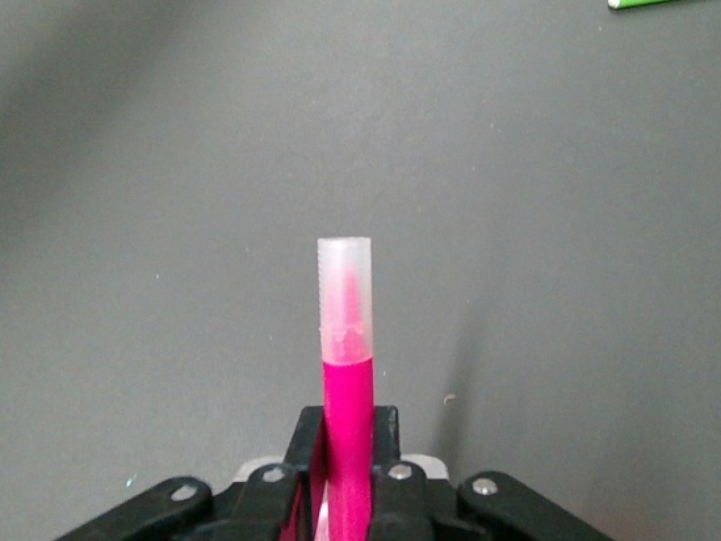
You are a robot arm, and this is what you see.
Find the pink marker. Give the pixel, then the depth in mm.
[346, 381], 149 millimeters
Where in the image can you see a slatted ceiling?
No slatted ceiling visible
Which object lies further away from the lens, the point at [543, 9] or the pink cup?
Not in frame
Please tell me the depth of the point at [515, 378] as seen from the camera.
~338 millimeters
